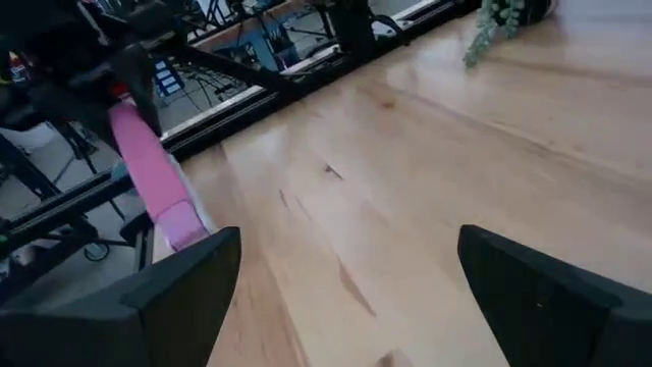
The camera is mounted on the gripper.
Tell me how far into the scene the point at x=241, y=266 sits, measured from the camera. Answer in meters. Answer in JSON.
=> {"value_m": 0.250}
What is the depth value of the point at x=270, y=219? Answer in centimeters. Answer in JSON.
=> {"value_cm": 28.2}
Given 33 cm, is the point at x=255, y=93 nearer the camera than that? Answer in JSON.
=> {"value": false}
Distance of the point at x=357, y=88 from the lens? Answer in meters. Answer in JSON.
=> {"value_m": 0.446}
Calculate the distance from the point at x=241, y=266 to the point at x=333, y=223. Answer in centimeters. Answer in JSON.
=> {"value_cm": 7.7}
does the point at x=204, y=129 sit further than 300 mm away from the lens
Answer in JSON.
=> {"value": true}
